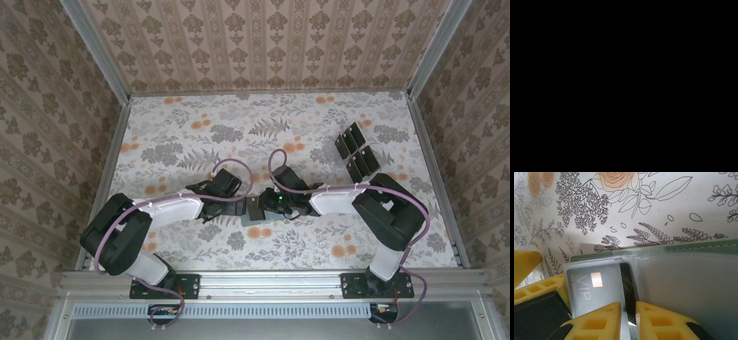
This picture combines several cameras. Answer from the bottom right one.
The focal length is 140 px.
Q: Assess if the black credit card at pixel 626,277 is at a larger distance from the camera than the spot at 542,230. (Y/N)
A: N.
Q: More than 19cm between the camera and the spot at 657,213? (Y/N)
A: N.
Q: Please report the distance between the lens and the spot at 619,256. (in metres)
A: It's 0.092m away.
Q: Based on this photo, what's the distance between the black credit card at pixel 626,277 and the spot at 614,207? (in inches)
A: That's roughly 2.1in.
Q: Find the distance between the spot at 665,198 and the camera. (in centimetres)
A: The spot at 665,198 sits about 7.8cm away.
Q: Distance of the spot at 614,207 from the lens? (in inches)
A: Approximately 4.0in.
